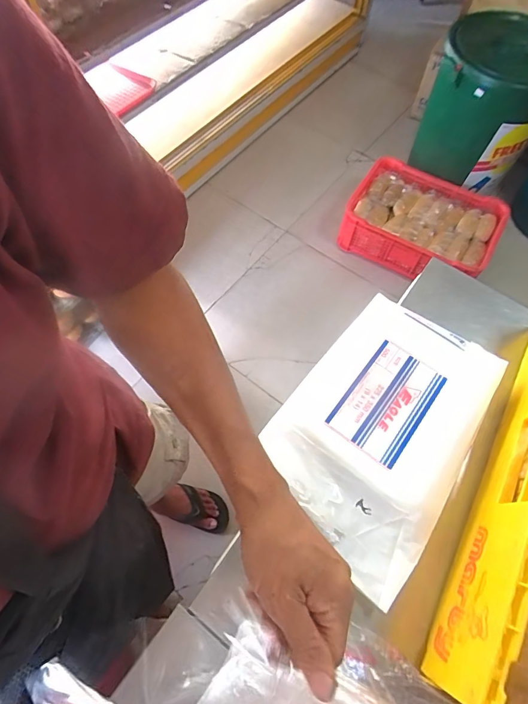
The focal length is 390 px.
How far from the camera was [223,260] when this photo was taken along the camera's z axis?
57.58 inches

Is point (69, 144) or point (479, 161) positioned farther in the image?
point (479, 161)

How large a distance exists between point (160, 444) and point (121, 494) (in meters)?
0.176

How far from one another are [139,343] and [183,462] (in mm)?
456

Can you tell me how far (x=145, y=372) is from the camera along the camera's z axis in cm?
32.0

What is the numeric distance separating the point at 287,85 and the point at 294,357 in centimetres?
136.3

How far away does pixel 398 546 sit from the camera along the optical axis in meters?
0.437

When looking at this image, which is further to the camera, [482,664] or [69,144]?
[482,664]

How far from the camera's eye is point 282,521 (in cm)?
27.8

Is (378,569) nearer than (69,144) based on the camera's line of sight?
No

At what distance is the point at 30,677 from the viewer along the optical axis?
30.7 cm

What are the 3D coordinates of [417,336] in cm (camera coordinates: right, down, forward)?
(20.9, -2.1, 53.6)

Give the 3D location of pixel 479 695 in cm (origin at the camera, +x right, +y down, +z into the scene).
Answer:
(17.1, 27.4, 31.4)

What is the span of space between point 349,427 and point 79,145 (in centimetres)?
40.0

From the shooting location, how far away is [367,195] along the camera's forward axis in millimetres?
1393

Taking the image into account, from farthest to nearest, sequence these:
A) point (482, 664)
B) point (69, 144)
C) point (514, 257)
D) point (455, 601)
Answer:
point (514, 257) > point (455, 601) > point (482, 664) > point (69, 144)

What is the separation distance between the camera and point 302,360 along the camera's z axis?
1.333 meters

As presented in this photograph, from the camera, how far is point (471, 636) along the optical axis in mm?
357

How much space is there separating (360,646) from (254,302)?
112.8 cm

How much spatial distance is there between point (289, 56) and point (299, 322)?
1398 mm

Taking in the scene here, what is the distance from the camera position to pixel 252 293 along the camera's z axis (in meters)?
1.423

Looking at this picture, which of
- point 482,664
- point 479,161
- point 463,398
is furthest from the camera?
point 479,161

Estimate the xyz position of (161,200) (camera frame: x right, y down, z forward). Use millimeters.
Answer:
(-69, -102, 265)
